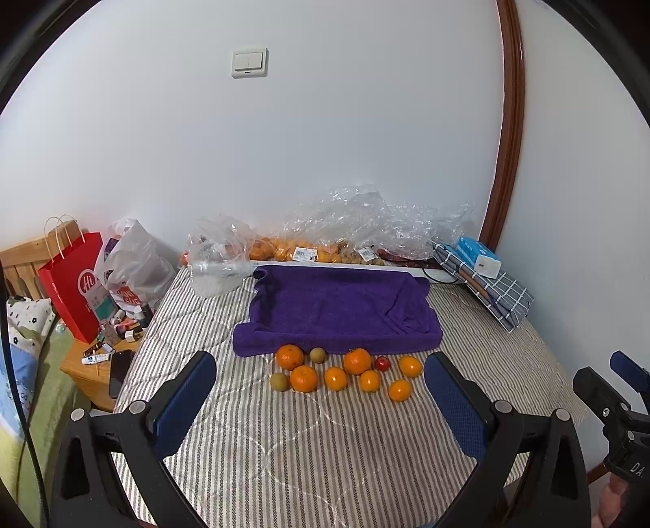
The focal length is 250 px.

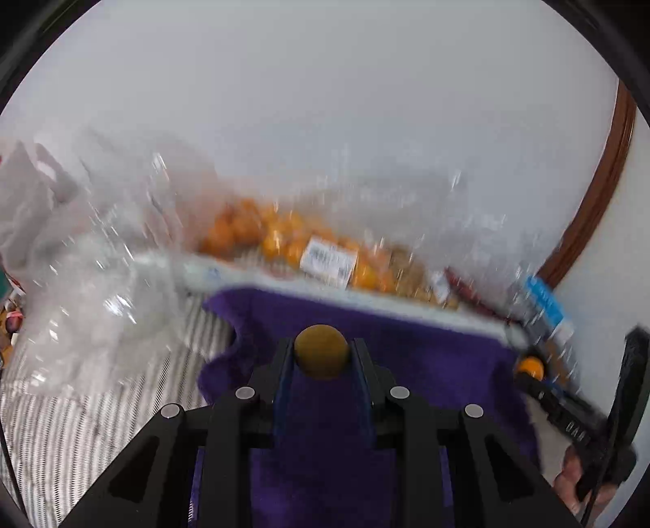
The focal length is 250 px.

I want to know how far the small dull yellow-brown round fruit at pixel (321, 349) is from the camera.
Somewhere near 11.0 cm.
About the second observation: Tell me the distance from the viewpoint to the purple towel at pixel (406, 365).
23.1 cm or so.
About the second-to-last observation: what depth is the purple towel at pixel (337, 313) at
Around 47.8 cm.
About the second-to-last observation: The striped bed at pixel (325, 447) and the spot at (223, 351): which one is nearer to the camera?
The striped bed at pixel (325, 447) is closer to the camera.
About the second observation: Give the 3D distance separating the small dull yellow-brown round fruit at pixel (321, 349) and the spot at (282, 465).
Best guess: 10.0 cm.
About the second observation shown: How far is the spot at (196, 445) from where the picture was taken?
Its depth is about 6.2 cm.
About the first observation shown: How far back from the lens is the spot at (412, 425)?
29.2 cm.
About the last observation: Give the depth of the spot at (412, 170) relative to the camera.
Roughly 30.9 cm from the viewpoint.
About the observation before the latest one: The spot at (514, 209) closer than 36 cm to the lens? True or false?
false
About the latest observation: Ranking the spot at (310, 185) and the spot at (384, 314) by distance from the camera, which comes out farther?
That would be the spot at (310, 185).
